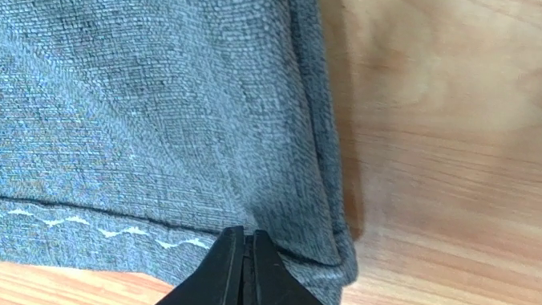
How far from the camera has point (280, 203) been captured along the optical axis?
14.8 cm

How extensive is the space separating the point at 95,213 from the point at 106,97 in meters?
0.050

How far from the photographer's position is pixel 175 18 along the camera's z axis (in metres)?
0.131

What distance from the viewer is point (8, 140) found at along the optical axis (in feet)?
0.562

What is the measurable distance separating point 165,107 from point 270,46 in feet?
0.131

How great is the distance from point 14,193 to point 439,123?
0.486ft

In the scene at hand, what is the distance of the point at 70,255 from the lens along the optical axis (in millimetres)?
193

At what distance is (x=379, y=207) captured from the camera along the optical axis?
0.157 meters

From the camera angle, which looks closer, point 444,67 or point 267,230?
point 444,67

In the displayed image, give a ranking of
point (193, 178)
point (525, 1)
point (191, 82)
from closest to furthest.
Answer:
point (525, 1), point (191, 82), point (193, 178)

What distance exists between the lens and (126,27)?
13.8cm

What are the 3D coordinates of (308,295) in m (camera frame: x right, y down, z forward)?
(0.007, 0.026, 0.093)

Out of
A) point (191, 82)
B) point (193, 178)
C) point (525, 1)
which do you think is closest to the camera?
point (525, 1)

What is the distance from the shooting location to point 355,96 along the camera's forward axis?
0.139 metres

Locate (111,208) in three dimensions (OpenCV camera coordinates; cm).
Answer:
(-5.6, 2.0, 17.8)

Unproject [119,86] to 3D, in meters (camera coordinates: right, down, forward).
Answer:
(-0.043, -0.019, 0.147)

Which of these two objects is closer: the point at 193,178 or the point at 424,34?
the point at 424,34

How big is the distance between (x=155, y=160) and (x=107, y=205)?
0.104ft

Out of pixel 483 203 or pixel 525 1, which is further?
pixel 483 203

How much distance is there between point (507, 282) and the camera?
162 mm

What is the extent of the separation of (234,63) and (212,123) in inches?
0.84

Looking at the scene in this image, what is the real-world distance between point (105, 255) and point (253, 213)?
69 mm

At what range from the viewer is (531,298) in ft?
0.538
